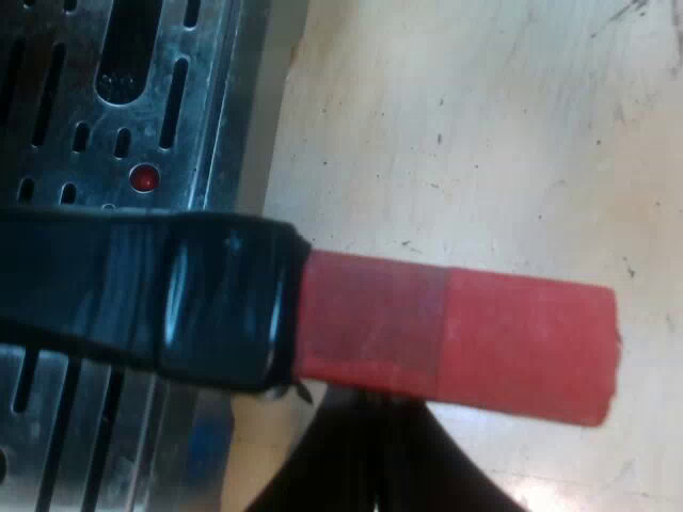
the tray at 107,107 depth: 0.244 m.
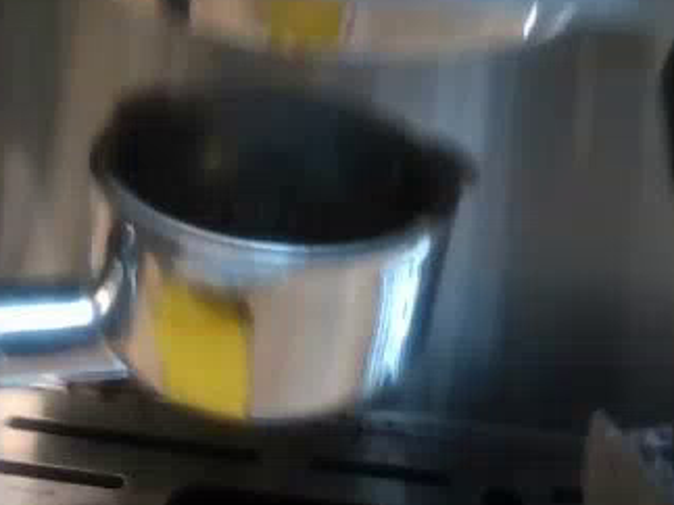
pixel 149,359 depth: 0.203 m.
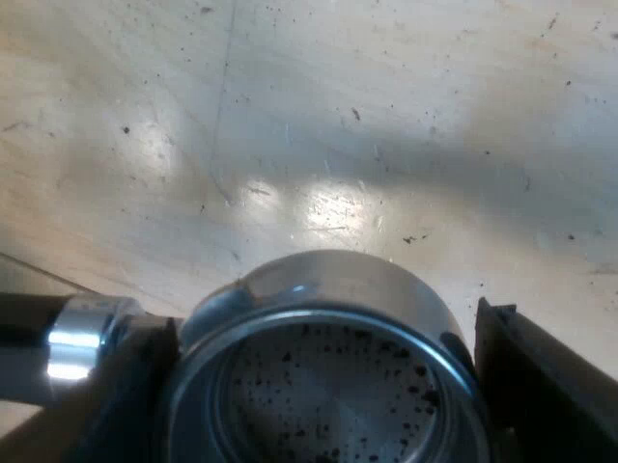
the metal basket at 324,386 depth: 0.123 m.
